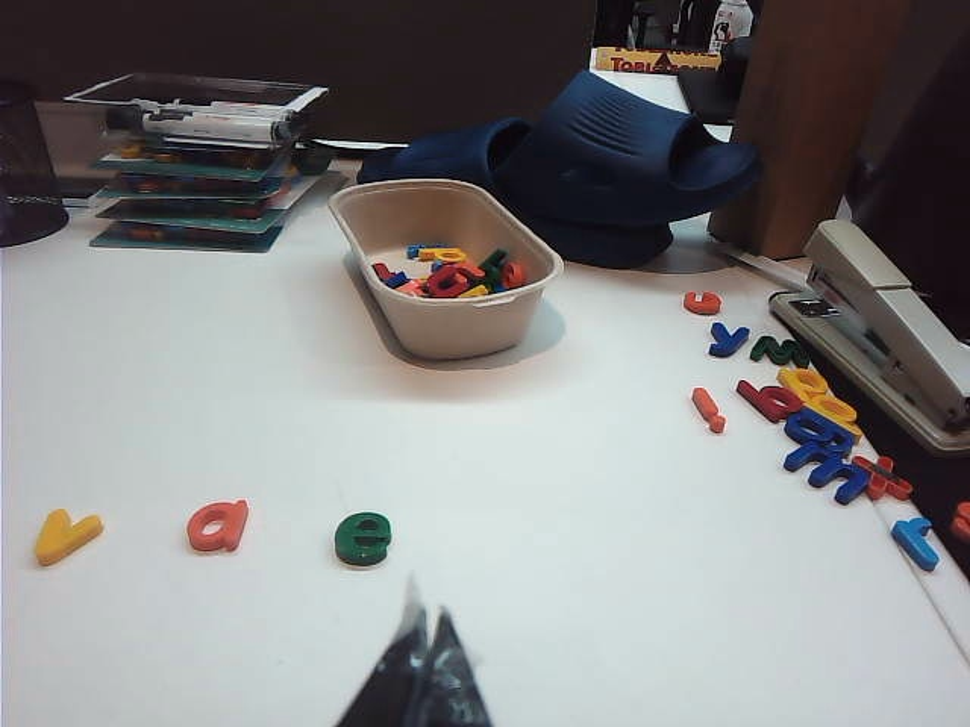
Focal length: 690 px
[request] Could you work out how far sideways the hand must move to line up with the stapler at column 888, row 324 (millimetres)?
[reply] right by 215
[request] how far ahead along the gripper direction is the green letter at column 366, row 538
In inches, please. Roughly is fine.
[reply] 5
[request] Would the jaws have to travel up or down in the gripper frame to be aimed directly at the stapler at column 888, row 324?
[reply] down
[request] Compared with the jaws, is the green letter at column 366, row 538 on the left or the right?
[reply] left
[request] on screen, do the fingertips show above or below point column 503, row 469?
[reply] below
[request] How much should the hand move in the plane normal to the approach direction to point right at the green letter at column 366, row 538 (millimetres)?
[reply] left by 45, down by 124
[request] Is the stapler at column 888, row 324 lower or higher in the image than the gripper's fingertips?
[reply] higher
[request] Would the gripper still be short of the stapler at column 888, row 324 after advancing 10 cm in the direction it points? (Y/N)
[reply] Y
